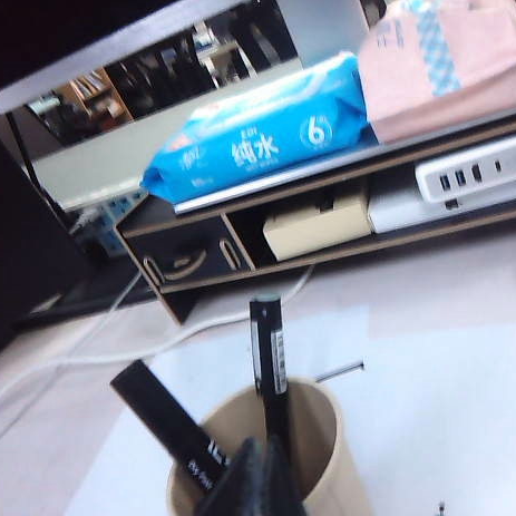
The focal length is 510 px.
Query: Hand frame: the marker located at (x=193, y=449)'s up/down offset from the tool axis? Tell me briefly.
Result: Looks like 9.3 centimeters down.
